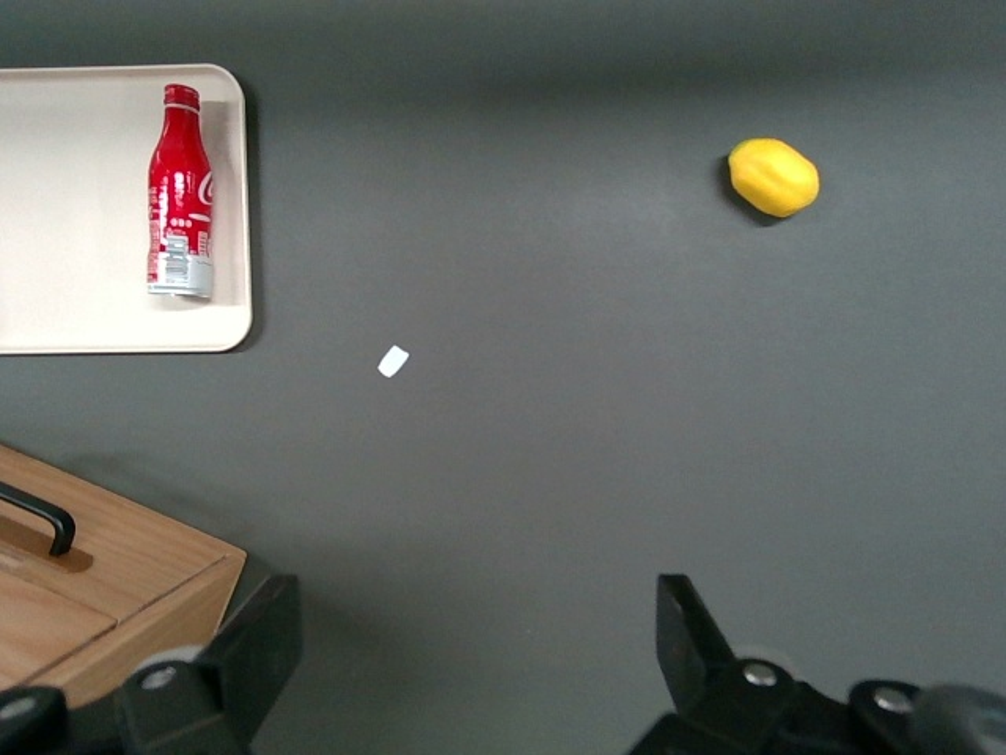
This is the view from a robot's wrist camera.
1. To stop the bottle @ 179,260 from being pushed sideways into the yellow lemon, which side of the bottle @ 179,260 should a stopper go on, right or left, as the camera sees it?
right
2. If a sheet were pulled sideways across the picture so it covered the bottle @ 179,260 before the yellow lemon, which side would it come from, left or right?
left
